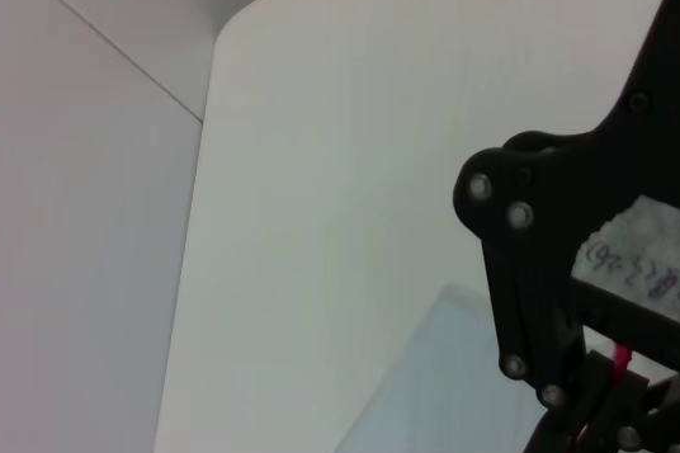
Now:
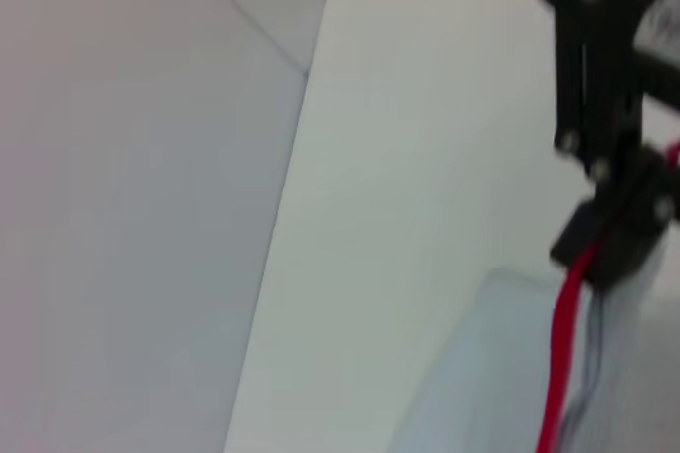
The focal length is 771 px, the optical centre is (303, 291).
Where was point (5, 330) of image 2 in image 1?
out of view
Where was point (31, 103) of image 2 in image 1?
out of view
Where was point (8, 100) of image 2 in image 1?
out of view
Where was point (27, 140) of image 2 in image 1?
out of view
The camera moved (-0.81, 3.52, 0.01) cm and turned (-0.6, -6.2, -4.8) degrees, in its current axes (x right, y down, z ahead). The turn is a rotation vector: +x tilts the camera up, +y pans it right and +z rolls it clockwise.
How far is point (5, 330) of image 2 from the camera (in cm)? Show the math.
Match in image 1: out of view, so can't triangulate
Depth ≈ 38.0 cm
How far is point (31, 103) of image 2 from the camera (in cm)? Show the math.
Match in image 1: out of view, so can't triangulate
Depth ≈ 39.7 cm
